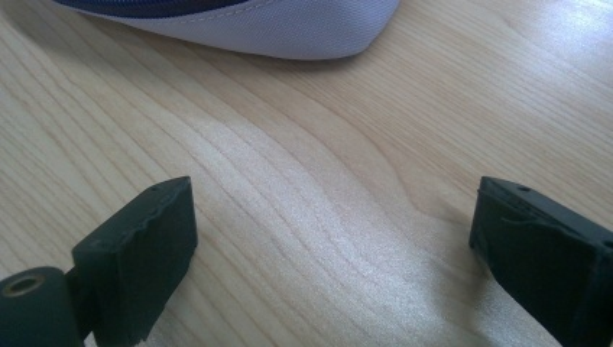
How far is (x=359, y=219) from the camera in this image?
103 millimetres

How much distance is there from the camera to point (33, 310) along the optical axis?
4.6cm

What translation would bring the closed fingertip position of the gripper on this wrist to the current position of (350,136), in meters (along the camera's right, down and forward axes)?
(0.008, -0.020, 0.005)

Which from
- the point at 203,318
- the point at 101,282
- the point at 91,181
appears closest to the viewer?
the point at 101,282

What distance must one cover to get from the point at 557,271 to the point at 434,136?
65mm

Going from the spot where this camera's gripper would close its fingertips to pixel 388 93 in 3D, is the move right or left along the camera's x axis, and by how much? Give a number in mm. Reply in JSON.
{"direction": "right", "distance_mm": 24}

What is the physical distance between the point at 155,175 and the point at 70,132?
4.2 cm

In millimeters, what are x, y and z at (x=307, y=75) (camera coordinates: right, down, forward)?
(1, -41, 132)

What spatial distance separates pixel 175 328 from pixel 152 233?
0.040m

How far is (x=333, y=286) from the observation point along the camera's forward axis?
3.66 inches

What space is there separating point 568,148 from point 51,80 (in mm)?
208

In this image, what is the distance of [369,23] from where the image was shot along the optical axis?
0.402ft

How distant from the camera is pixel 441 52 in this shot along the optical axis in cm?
13.8

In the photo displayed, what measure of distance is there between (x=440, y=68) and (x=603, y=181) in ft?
0.232

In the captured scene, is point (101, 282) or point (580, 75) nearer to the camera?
point (101, 282)

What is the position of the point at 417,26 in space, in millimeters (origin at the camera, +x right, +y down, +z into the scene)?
(52, -68, 146)

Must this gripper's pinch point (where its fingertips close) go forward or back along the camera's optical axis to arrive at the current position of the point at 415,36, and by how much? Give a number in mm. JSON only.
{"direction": "forward", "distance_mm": 30}

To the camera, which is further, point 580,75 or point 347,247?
point 580,75

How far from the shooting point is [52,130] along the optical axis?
0.120 meters

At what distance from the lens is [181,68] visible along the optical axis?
0.442 ft

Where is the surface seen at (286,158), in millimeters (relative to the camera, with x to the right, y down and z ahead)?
(-7, -5, 113)

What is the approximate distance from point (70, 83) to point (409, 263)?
0.495ft

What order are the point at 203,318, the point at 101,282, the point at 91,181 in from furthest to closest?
the point at 91,181, the point at 203,318, the point at 101,282

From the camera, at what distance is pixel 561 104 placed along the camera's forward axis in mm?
124

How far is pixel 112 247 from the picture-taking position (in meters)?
0.054

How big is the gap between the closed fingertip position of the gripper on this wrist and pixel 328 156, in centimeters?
1.2

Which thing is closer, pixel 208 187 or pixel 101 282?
pixel 101 282
